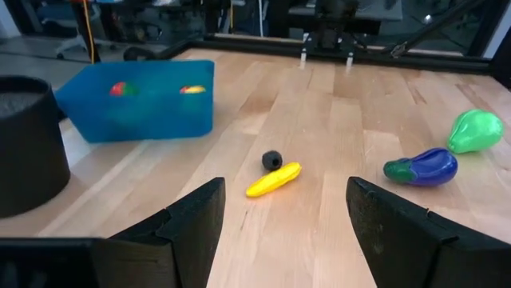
Input: To place a caption next to the purple eggplant inside the gap between the purple eggplant and the gripper, should it sit to the right or left of the purple eggplant?
Output: Left
Input: To put the purple eggplant dead centre, is aiming the camera a bit more to the left the correct fix?
Output: No
